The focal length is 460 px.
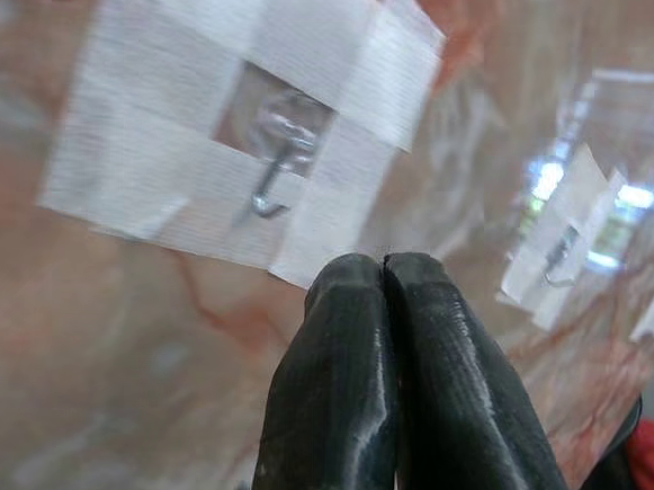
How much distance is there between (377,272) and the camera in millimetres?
89

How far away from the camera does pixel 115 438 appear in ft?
0.479

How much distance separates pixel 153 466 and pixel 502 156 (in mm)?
184

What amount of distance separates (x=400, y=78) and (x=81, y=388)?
133 millimetres

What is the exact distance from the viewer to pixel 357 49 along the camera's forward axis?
0.130 metres

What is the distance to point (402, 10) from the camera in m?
0.134

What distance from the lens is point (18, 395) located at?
0.396ft

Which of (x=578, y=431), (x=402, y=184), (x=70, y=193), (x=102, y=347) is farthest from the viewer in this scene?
(x=578, y=431)

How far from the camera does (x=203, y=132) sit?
11.7cm

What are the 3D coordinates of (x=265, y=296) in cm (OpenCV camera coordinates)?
(-2.1, 1.8, 15.5)

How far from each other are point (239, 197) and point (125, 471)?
0.103 meters

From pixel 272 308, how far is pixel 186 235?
45mm

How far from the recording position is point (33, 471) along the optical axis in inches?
5.30

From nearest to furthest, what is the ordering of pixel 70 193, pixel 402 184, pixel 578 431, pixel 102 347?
1. pixel 70 193
2. pixel 102 347
3. pixel 402 184
4. pixel 578 431

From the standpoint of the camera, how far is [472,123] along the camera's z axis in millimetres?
174

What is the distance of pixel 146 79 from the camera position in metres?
0.104

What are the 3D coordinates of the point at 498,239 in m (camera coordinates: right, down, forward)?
(0.085, -0.003, 0.222)

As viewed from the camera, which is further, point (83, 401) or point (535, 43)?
point (535, 43)

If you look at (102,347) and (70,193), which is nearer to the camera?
(70,193)

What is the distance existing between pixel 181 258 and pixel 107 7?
6.4 centimetres

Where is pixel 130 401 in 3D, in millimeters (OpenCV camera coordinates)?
(-61, 49, 142)

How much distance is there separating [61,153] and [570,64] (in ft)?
0.644

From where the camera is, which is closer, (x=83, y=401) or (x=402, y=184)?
(x=83, y=401)
